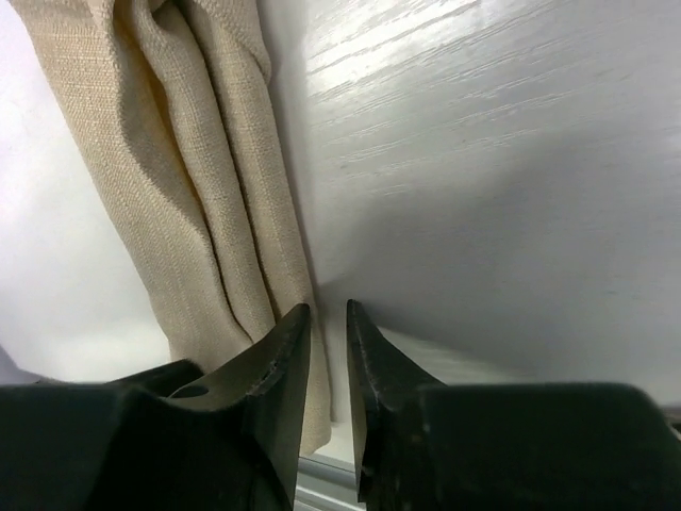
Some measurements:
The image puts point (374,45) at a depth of 10 cm.
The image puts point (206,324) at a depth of 18 cm.
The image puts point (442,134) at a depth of 10 cm.
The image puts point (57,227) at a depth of 26 cm.
